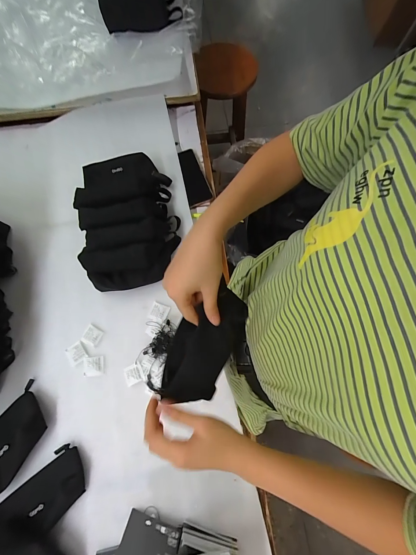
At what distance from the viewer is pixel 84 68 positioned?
61.2 centimetres

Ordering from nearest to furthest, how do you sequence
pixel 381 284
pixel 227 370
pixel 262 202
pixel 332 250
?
pixel 381 284, pixel 332 250, pixel 262 202, pixel 227 370

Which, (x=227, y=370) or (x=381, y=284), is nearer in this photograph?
(x=381, y=284)

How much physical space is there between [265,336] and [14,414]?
532 millimetres

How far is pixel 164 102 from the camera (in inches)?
26.18

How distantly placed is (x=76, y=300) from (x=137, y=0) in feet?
2.763

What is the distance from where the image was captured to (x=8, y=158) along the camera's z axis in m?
0.661

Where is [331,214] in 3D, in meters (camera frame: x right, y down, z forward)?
(0.114, -0.058, 0.226)

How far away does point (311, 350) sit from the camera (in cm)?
24.2

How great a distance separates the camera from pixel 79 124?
65.2cm

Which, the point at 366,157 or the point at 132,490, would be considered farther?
the point at 132,490

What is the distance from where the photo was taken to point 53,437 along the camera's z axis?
48.8 cm

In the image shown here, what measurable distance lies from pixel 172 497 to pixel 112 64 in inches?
39.41

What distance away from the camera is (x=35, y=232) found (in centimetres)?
60.8

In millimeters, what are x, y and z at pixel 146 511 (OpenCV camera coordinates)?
(-113, 431, 453)

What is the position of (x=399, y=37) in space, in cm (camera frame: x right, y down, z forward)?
(145.4, -182.0, 186.7)

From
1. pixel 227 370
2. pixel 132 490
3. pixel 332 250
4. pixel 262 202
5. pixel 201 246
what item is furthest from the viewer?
pixel 132 490

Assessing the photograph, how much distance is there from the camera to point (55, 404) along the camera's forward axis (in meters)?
0.509

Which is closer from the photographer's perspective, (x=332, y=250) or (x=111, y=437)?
(x=332, y=250)

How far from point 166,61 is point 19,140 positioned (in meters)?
0.444

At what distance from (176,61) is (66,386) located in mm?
841

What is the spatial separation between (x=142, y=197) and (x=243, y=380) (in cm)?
42.1

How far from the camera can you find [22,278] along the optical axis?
1.915 feet
